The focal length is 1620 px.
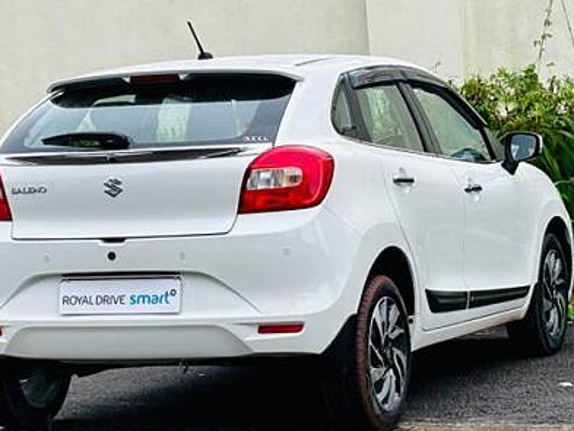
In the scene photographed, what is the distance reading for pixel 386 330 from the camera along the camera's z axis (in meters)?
6.81

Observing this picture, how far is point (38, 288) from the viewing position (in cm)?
657

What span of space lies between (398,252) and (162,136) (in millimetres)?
1151

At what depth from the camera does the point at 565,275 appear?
9222 millimetres

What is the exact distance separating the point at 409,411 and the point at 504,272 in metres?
1.09

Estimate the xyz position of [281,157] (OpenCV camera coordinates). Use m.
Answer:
(-0.02, -0.23, 6.35)

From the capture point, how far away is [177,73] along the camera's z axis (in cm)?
679

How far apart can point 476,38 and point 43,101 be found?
323 inches

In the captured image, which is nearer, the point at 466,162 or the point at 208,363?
the point at 208,363

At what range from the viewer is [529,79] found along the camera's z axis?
38.2 ft

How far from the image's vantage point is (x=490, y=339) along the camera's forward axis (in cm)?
978

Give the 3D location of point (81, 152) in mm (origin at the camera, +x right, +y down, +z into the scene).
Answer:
(-843, -257, 6612)

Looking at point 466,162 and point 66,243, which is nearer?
point 66,243

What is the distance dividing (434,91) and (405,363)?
190 cm

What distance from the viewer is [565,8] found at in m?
14.3

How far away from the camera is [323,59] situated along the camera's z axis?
24.1 feet

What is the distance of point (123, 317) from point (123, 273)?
18 centimetres

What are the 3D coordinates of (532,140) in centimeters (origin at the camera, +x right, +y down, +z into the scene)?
(128, -39, 851)

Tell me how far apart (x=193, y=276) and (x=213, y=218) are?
9.6 inches

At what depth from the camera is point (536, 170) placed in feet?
29.9

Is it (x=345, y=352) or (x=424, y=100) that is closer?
(x=345, y=352)
